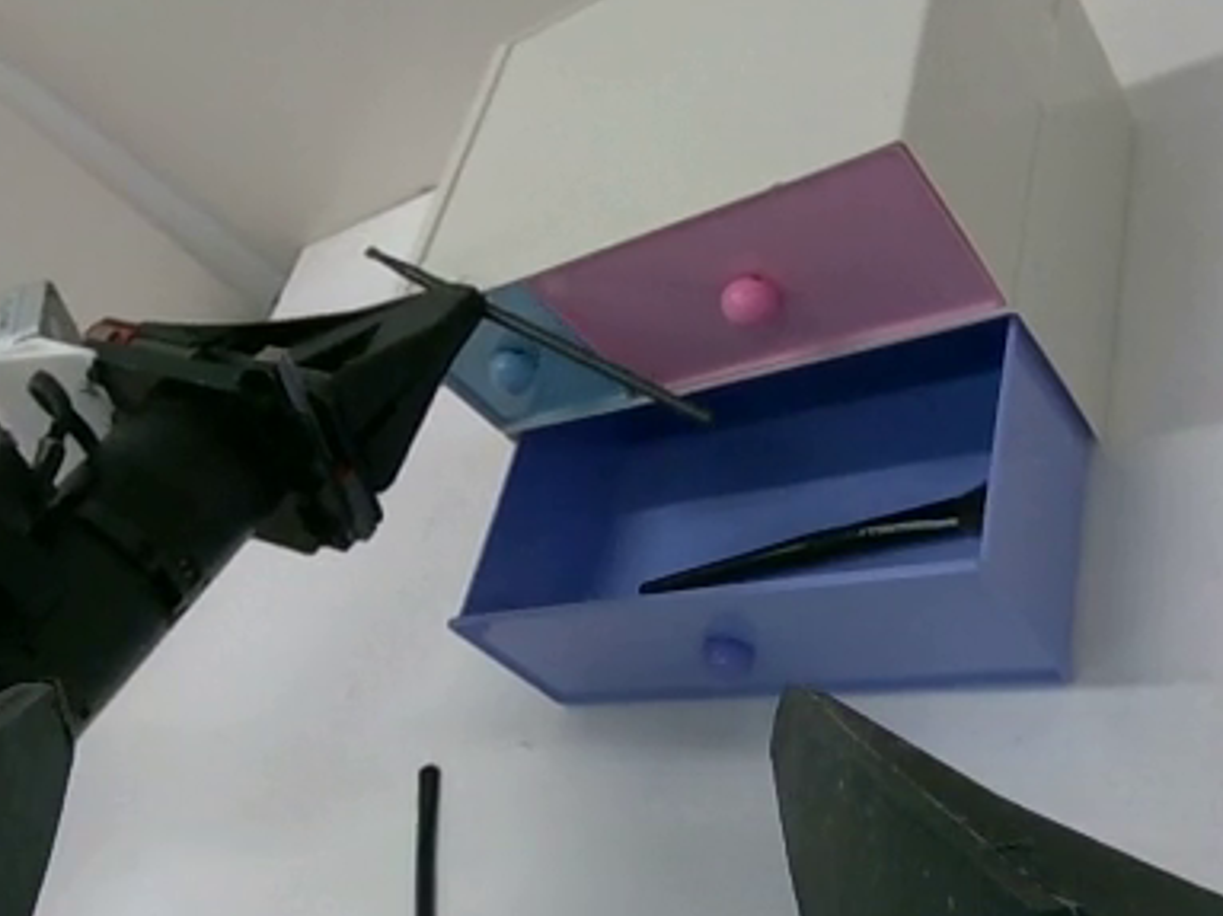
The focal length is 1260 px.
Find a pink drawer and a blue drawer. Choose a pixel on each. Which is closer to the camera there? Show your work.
Pink drawer: pixel (835, 263), depth ≈ 40.3 cm
Blue drawer: pixel (621, 502), depth ≈ 59.2 cm
Compare the depths: 40.3 < 59.2
Closer to the camera: pink drawer
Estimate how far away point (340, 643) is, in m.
0.71
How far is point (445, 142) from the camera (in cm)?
89.2
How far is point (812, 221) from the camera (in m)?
0.39
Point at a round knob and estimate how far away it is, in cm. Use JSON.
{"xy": [748, 298], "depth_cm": 42.1}
